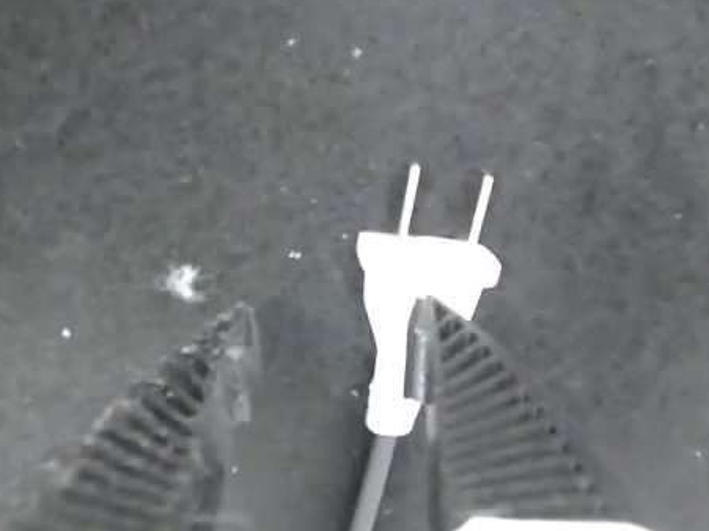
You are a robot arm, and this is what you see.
How far is the white plug at 425,280 away from the point at 170,5? 0.065 m
Is it the point at 255,58 or the point at 305,492 that's closer to the camera? the point at 255,58
How far do you reckon the point at 532,514 is from the point at 637,161? 0.075 m
Find the distance between the white plug at 425,280 and the camera. 0.133 m
Please tell me whether the point at 480,343 or the point at 532,514 is farther from the camera. the point at 480,343
distance camera the point at 637,161 0.134 m
What's the depth of the point at 91,253 in this frame? 0.120 m
How far from the camera would you say the point at 170,5 is? 0.109 m
